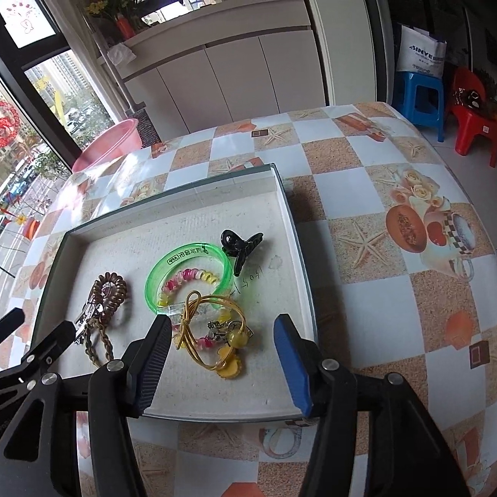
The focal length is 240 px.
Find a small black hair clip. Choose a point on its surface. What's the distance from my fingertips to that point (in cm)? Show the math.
Where the fingertips would meet: pixel (223, 325), depth ~ 12.9 cm
Small black hair clip: pixel (233, 246), depth ~ 18.9 cm
Ahead = object depth - fingertip depth = 18.9 - 12.9 = 6.0 cm
Right of the fingertips ~ 0.8 cm
Down from the fingertips ~ -4.9 cm
Total distance = sqrt(ahead**2 + right**2 + down**2) = sqrt(6.0**2 + 0.8**2 + (-4.9)**2) = 7.8 cm
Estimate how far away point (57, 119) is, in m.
0.791
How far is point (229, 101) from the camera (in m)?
1.130
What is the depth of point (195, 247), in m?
0.208
